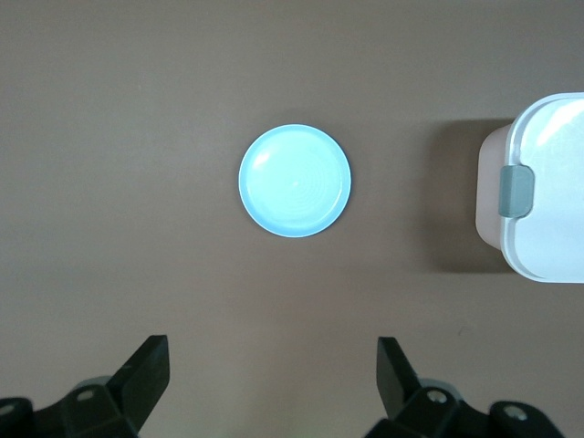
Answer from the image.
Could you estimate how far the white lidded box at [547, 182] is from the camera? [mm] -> About 437mm.
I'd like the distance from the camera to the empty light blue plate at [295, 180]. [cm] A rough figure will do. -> About 60cm.
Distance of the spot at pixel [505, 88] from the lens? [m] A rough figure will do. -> About 0.57m.
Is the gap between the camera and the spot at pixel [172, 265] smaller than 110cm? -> Yep.
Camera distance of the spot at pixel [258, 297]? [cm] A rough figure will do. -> About 63cm.
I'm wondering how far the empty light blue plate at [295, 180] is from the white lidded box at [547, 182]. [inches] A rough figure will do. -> About 14in.
